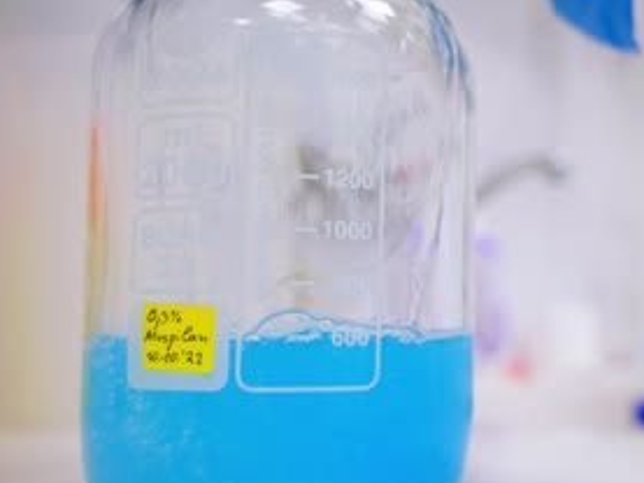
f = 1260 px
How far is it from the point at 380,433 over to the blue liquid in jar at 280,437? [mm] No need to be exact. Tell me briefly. Around 37 mm.
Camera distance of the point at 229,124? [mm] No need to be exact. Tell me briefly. 435 mm.
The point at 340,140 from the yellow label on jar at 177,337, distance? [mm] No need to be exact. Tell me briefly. 90 mm
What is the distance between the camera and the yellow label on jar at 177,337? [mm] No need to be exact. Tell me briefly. Roughly 423 mm.
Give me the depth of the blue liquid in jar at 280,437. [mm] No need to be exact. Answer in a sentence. The camera is 418 mm from the blue liquid in jar at 280,437.
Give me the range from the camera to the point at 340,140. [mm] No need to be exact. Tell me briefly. Depth: 452 mm.
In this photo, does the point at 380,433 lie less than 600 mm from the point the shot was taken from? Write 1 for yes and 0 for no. 1
